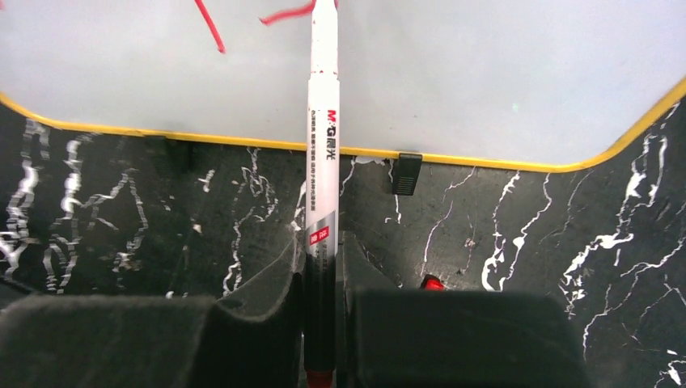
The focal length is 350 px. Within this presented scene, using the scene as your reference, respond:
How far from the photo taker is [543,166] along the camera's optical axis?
7.81 inches

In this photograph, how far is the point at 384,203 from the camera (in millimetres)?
234

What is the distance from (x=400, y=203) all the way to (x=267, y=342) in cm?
19.2

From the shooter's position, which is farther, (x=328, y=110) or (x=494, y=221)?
(x=494, y=221)

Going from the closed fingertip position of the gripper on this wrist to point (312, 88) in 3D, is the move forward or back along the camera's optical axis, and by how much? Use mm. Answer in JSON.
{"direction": "back", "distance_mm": 43}

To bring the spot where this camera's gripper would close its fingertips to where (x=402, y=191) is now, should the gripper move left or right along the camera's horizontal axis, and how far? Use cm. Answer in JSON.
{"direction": "right", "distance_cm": 4.3}

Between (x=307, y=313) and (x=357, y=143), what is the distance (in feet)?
0.434

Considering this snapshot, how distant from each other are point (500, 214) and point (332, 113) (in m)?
0.166

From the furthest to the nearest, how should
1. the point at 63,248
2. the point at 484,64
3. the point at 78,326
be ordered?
the point at 63,248 → the point at 484,64 → the point at 78,326

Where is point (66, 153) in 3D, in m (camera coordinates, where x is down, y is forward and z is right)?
(-0.031, 0.248, -0.198)

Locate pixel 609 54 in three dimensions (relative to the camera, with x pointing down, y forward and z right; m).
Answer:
(-0.055, 0.134, 0.103)

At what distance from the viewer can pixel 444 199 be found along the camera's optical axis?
0.231 metres

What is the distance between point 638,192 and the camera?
0.726 ft

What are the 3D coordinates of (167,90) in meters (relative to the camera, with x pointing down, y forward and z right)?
(-0.056, 0.182, -0.092)

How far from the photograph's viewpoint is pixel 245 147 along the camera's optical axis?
238 millimetres

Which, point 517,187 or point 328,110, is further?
point 517,187

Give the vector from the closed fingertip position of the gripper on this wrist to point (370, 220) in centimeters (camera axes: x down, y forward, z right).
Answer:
(-0.2, 8.7, 2.6)

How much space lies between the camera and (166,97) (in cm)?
18.7

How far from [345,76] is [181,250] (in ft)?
0.570

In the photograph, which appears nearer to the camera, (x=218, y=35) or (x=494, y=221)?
(x=218, y=35)

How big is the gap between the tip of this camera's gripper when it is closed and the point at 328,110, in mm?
62

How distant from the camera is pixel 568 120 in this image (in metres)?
0.166

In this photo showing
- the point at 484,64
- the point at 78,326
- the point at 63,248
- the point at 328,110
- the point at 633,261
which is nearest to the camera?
the point at 78,326

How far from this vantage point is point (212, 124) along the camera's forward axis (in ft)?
0.663

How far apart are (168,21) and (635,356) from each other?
0.336m

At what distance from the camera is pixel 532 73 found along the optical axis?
14.6 centimetres

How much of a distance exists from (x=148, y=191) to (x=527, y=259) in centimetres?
26.4
